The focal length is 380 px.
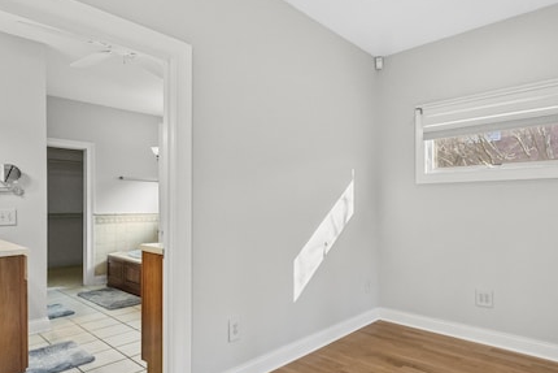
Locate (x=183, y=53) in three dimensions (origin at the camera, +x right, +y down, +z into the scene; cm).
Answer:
(-51, -72, 222)

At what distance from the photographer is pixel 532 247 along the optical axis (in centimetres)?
265

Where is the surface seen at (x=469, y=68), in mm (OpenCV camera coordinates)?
(1596, -989, 3062)

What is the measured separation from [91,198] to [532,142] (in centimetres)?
565

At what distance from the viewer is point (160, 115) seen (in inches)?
267

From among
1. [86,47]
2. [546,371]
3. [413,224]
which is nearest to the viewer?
[546,371]

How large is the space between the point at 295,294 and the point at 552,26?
9.02ft

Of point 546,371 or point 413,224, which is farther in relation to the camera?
point 413,224

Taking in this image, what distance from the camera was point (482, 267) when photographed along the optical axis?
2912 mm

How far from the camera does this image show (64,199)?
804cm

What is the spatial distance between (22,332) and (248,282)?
151 centimetres

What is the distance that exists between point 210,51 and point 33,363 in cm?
256

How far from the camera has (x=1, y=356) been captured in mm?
2565

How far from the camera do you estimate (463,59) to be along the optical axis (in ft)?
10.2

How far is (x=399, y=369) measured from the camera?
99.3 inches

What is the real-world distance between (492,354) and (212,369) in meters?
2.07

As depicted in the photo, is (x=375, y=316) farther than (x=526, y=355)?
Yes

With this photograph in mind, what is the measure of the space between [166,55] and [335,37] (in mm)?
1675

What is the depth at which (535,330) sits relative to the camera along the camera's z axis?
261cm

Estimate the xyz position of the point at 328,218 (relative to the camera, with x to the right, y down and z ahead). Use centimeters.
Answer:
(43, 28, 317)

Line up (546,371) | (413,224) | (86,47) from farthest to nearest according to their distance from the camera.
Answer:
1. (86,47)
2. (413,224)
3. (546,371)

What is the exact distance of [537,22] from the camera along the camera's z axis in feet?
8.85

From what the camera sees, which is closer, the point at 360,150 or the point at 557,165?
the point at 557,165
